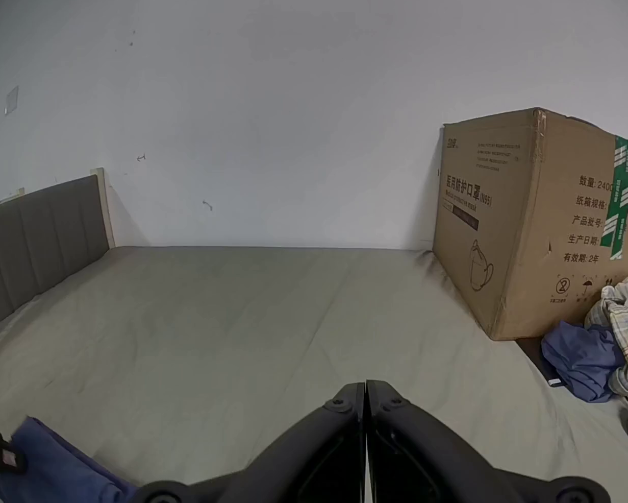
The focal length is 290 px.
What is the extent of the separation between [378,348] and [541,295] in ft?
1.219

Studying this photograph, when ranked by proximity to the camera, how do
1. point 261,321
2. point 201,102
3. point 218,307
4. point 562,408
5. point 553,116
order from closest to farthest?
1. point 562,408
2. point 553,116
3. point 261,321
4. point 218,307
5. point 201,102

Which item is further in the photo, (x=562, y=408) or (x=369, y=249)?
(x=369, y=249)

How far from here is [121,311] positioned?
0.693 meters

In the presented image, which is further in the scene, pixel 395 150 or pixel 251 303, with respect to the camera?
pixel 395 150

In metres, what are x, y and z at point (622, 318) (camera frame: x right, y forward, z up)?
(0.587, 0.326, -0.131)

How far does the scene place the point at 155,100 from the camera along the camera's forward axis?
3.400ft

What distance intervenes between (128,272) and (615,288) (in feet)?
4.825

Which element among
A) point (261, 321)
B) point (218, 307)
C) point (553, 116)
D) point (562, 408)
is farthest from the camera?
point (218, 307)

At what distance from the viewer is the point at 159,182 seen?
1.156 meters

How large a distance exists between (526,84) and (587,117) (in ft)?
1.204

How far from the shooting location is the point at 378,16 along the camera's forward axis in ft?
2.703

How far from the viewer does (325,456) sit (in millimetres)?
65

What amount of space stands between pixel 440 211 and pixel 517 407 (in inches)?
30.62

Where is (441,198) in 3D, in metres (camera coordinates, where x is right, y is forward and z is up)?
(0.463, 0.984, 0.200)

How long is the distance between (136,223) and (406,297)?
123.0 centimetres

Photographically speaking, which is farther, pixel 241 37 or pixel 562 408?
pixel 241 37

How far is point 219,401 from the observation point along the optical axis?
17.04 inches

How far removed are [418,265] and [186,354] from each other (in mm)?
753

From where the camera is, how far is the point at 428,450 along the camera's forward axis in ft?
0.185

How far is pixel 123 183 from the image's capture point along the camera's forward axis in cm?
117.7

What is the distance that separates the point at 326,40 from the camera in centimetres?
88.7

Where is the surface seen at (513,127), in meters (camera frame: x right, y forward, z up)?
(0.391, 0.456, 0.260)
